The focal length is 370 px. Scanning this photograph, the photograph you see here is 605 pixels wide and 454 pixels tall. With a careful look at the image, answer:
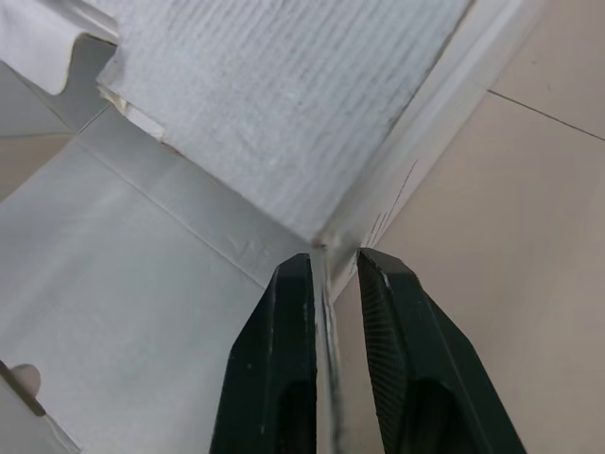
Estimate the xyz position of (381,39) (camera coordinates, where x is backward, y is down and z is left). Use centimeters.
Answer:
(-6.8, -3.5, -1.5)

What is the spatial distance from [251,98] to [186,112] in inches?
0.57

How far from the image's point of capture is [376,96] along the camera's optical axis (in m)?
0.068

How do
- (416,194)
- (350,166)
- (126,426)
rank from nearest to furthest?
(350,166)
(126,426)
(416,194)

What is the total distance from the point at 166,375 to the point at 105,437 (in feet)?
0.101

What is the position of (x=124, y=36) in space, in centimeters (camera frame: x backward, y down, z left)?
(-8.0, -4.2, 3.8)

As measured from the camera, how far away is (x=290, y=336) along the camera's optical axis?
0.212 ft

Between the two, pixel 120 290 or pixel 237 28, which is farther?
pixel 120 290

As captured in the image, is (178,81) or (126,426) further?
(126,426)

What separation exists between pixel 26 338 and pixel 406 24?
176 mm

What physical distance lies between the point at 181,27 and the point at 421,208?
0.120 m

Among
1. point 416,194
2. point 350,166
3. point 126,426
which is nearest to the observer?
point 350,166

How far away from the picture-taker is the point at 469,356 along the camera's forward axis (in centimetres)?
6.3

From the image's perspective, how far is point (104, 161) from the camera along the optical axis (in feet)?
0.590

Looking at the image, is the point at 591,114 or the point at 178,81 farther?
the point at 591,114

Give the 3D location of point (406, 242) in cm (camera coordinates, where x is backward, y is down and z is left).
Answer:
(-15.7, 0.6, -4.4)

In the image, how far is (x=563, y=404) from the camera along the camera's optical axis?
0.131 m

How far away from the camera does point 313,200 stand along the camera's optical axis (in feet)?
0.230

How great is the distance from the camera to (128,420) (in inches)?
5.48

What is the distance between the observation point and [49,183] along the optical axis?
0.178 meters

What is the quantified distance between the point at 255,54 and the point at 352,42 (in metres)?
0.019

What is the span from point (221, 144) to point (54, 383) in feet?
0.434

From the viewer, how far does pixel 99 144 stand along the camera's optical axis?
0.183 m
